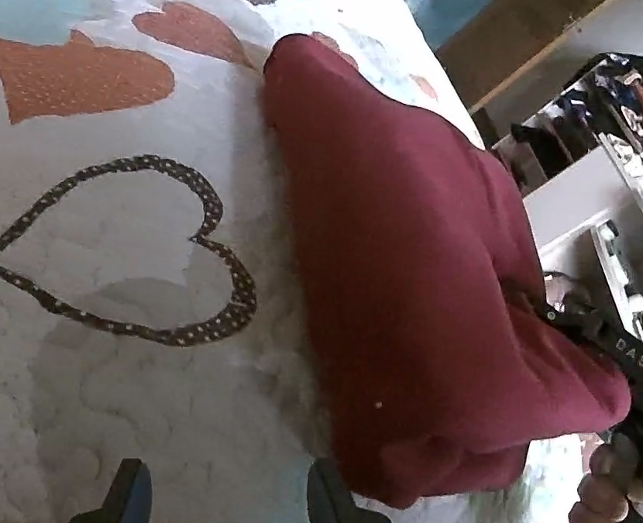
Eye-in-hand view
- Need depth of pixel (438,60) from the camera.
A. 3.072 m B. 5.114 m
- A
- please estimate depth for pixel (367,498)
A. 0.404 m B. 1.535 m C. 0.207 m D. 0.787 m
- C
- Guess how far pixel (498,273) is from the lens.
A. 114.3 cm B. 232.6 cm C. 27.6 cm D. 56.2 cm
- C
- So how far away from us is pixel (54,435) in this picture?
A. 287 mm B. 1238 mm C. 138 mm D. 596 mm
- C
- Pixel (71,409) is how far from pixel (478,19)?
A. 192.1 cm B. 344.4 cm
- B
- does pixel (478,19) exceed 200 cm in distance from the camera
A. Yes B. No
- A
